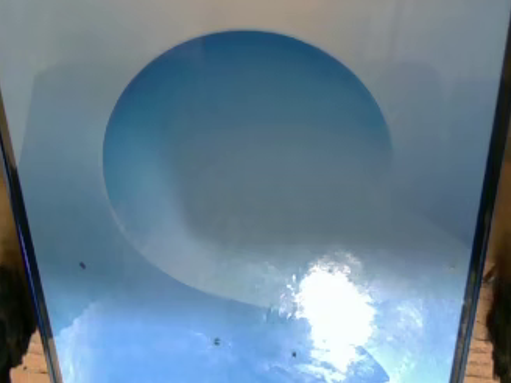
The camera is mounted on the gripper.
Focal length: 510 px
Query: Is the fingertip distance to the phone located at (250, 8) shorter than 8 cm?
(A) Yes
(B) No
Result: A
